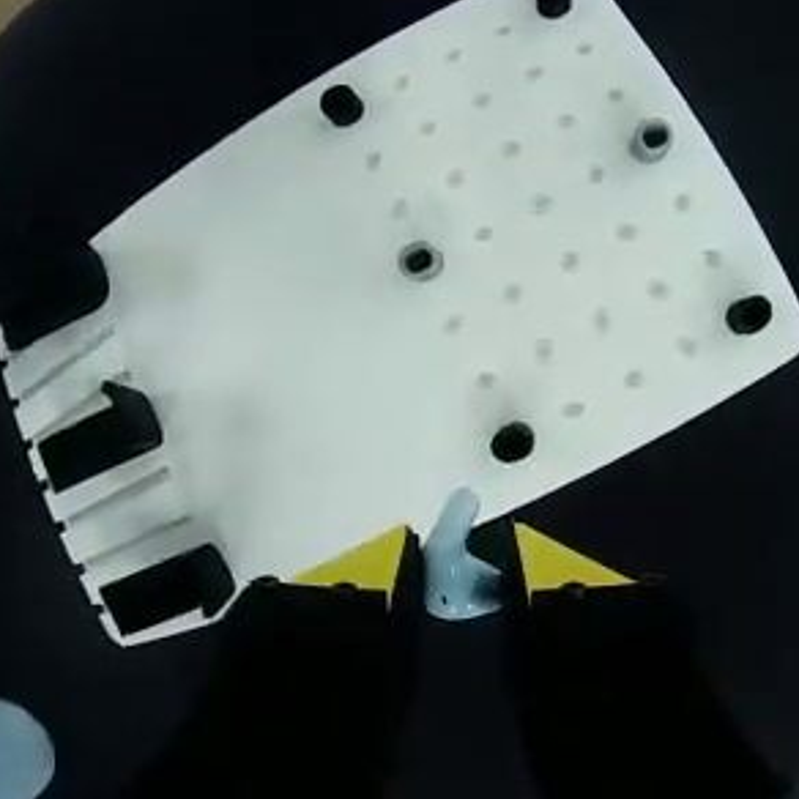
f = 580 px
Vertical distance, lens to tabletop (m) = 0.178
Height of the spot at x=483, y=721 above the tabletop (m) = 0.000
